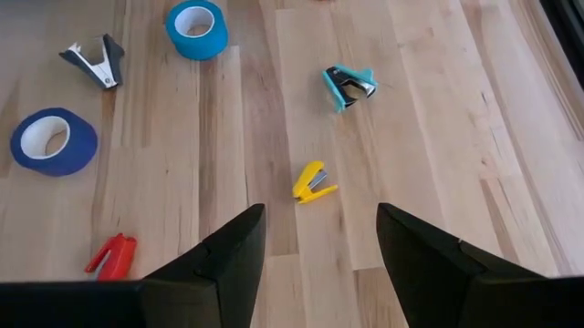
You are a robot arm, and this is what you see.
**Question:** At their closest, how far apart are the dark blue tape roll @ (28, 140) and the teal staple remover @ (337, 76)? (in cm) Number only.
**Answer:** 23.3

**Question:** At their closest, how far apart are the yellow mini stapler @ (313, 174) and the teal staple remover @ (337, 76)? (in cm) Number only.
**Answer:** 5.9

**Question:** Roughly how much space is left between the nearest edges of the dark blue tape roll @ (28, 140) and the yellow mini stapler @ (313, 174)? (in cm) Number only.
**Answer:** 19.7

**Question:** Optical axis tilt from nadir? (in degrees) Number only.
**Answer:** 19

